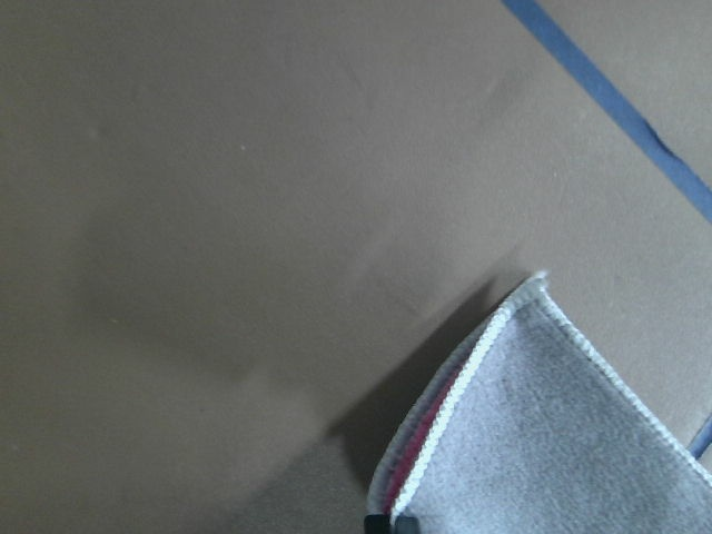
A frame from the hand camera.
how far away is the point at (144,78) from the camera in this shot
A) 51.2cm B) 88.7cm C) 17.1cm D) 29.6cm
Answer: C
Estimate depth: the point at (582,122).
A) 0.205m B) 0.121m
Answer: A
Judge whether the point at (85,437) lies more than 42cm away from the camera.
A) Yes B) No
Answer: B
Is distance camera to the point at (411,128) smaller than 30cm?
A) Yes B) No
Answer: A
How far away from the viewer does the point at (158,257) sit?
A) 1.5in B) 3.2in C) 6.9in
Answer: C
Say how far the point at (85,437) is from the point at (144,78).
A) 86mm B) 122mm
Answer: B
